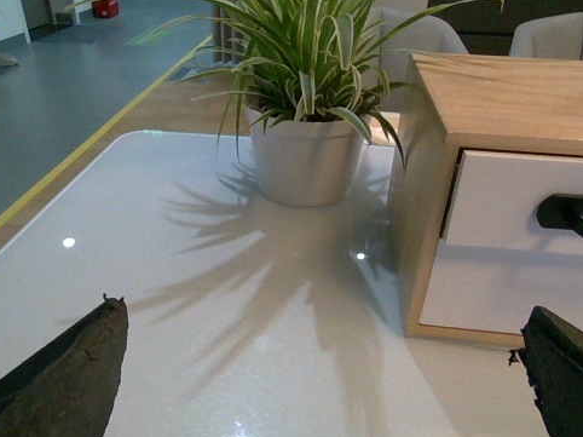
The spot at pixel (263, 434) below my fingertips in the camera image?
Yes.

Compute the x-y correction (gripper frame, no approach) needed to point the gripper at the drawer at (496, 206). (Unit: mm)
It's 155 millimeters right and 104 millimeters down.

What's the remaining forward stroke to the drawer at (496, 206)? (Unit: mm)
239 millimeters in the pointing direction.

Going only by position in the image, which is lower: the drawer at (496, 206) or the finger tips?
The finger tips are lower in the image.

